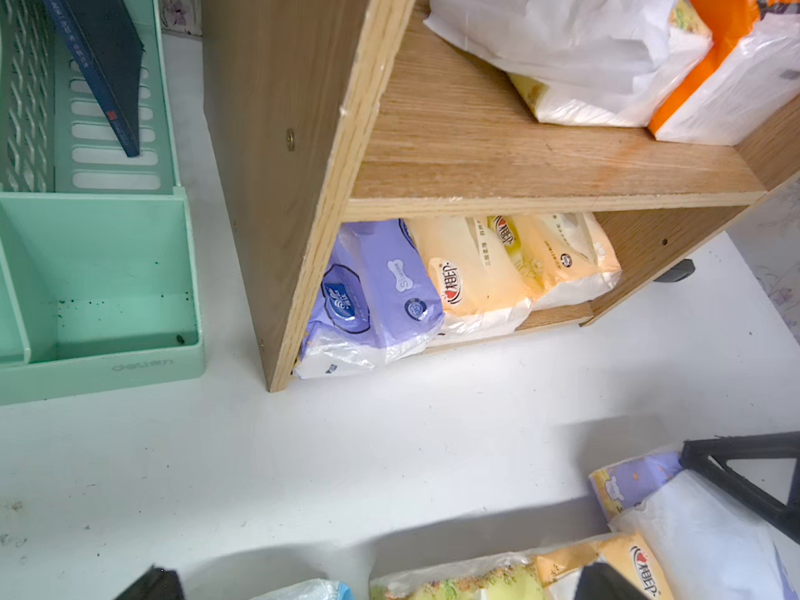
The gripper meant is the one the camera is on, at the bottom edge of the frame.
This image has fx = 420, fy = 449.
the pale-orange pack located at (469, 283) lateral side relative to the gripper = Right
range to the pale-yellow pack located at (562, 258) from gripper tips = 0.305 m
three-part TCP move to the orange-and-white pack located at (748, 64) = 0.193 m right, 0.114 m up, 0.197 m forward
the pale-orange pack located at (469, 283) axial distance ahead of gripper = 0.223 m
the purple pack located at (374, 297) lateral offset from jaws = 0.005 m left
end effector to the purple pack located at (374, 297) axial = 0.181 m
